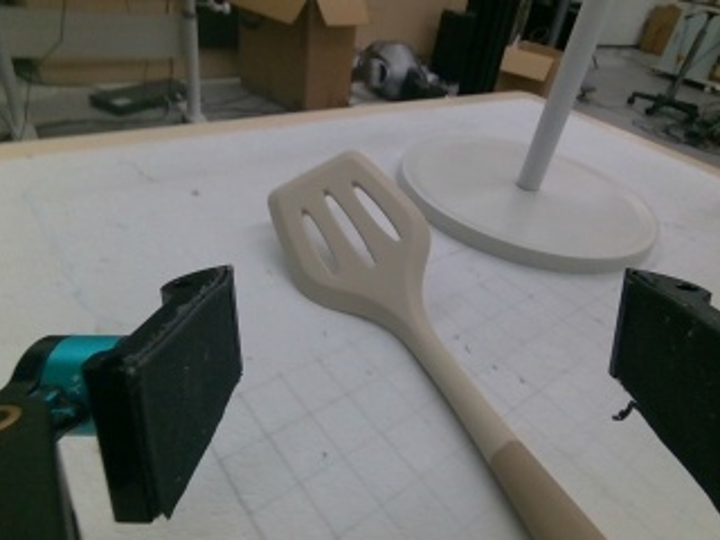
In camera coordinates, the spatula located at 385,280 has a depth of 25.5 centimetres.
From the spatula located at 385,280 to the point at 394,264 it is 1.0 centimetres.
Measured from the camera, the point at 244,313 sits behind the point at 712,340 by 17.4 centimetres.
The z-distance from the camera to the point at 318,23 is 205.6 centimetres.
